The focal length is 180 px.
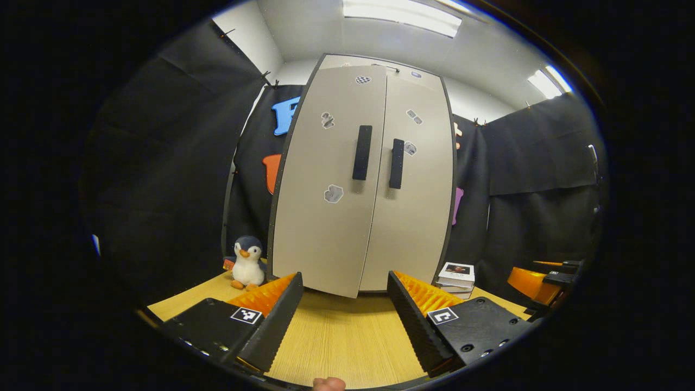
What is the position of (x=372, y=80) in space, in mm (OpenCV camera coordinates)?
(79, -401, 400)

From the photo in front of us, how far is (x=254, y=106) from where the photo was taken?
98.5cm

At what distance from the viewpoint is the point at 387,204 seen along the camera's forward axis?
411 mm

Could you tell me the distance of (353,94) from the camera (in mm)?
409

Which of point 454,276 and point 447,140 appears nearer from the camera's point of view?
point 447,140

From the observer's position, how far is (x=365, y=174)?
1.243ft

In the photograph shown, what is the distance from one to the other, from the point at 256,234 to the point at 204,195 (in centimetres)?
42.7

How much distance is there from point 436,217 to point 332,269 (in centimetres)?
32.2

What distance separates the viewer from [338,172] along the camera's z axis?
40.2cm

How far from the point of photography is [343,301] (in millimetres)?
509

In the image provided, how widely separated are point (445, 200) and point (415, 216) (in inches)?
4.57

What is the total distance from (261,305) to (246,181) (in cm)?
103.7

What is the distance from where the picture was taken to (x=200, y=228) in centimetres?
65.5

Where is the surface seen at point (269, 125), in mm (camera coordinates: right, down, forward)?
(-533, -574, 1015)

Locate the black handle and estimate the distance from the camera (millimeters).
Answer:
(362, 152), 381 millimeters

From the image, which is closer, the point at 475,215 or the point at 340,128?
the point at 340,128

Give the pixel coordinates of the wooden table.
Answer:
(347, 336)

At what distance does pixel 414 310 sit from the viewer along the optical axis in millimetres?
78

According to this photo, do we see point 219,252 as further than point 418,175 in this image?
Yes
